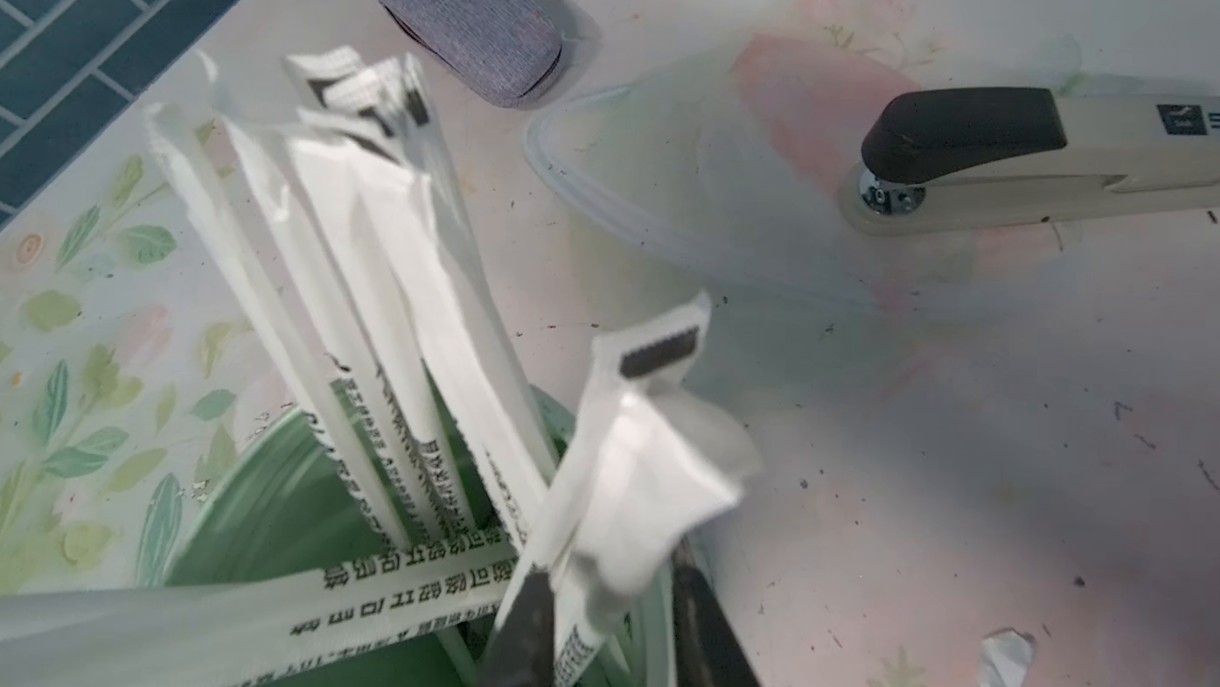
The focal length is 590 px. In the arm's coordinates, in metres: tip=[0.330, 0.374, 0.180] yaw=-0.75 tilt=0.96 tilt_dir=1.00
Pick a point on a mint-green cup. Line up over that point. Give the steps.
Mint-green cup: pixel (296, 532)
Where the gripper would land: (699, 588)
Offset right in the image: about -0.086 m
Offset up in the image: about 0.012 m
Image right, in the arm's axes = (cos(yaw), sin(yaw)) = (cos(-0.75), sin(-0.75)) = (0.732, -0.682)
Image up, in the arm's axes = (-sin(yaw), cos(yaw)) = (0.682, 0.732)
Move = offset right * image right + offset up * image up = -0.086 * (0.732, -0.682) + 0.012 * (0.682, 0.732) = (-0.055, 0.067) m
Goal = tip + move = (0.330, 0.374) + (-0.055, 0.067) = (0.275, 0.441) m
Distance to move = sqrt((-0.055)^2 + 0.067^2) = 0.087 m
Lined up before moving (within 0.02 m)? 0.087 >= 0.02, so no
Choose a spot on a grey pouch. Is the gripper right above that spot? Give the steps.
Grey pouch: pixel (466, 22)
Where the gripper would land: (699, 588)
Offset right in the image: about -0.115 m
Offset up in the image: about 0.277 m
Image right, in the arm's axes = (cos(yaw), sin(yaw)) = (cos(-0.75), sin(-0.75)) = (0.732, -0.682)
Image up, in the arm's axes = (-sin(yaw), cos(yaw)) = (0.682, 0.732)
Move = offset right * image right + offset up * image up = -0.115 * (0.732, -0.682) + 0.277 * (0.682, 0.732) = (0.105, 0.281) m
Goal = tip + move = (0.330, 0.374) + (0.105, 0.281) = (0.435, 0.655) m
Distance to move = sqrt(0.105^2 + 0.281^2) = 0.300 m
Lined up (within 0.02 m)? 0.300 >= 0.02, so no
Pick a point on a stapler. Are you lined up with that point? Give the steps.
Stapler: pixel (1058, 157)
Where the gripper would land: (699, 588)
Offset right in the image: about 0.151 m
Offset up in the image: about 0.139 m
Image right, in the arm's axes = (cos(yaw), sin(yaw)) = (cos(-0.75), sin(-0.75)) = (0.732, -0.682)
Image up, in the arm's axes = (-sin(yaw), cos(yaw)) = (0.682, 0.732)
Move = offset right * image right + offset up * image up = 0.151 * (0.732, -0.682) + 0.139 * (0.682, 0.732) = (0.205, -0.001) m
Goal = tip + move = (0.330, 0.374) + (0.205, -0.001) = (0.535, 0.373) m
Distance to move = sqrt(0.205^2 + (-0.001)^2) = 0.205 m
Lined up (within 0.02 m)? 0.205 >= 0.02, so no
